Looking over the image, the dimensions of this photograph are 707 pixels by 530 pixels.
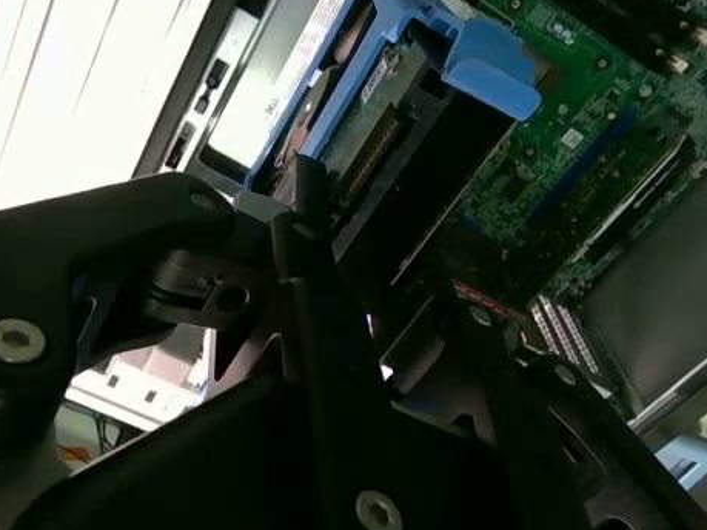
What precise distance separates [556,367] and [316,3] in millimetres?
205

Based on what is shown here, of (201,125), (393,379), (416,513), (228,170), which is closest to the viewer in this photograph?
(416,513)

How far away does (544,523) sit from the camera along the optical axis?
0.076 meters

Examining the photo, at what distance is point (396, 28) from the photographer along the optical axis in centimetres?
14.0

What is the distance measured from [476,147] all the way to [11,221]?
9.0cm

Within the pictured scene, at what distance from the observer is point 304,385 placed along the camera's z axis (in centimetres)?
7.9

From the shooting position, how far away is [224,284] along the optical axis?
106 millimetres

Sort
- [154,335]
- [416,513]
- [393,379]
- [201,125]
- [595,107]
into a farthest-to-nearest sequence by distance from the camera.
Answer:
[595,107]
[201,125]
[393,379]
[154,335]
[416,513]

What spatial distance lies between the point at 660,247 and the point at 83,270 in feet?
1.554

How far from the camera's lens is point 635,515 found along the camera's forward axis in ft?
0.324

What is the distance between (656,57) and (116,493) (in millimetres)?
452

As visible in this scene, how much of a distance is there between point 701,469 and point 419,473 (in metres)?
0.662

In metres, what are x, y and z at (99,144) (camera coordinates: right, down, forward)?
(-0.197, -0.094, 0.459)

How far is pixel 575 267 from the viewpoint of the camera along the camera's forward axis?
0.510m

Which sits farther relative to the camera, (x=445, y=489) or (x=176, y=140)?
(x=176, y=140)

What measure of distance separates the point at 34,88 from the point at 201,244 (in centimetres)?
41.4

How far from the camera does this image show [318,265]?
102mm

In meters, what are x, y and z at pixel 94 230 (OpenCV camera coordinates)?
(-0.038, -0.005, 0.087)

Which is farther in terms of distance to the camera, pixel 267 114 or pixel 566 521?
pixel 267 114

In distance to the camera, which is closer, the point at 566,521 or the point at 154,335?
the point at 566,521

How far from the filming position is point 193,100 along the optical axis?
27.7cm

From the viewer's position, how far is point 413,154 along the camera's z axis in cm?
12.9

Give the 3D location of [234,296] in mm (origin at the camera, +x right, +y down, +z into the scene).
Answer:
(-22, 6, 110)
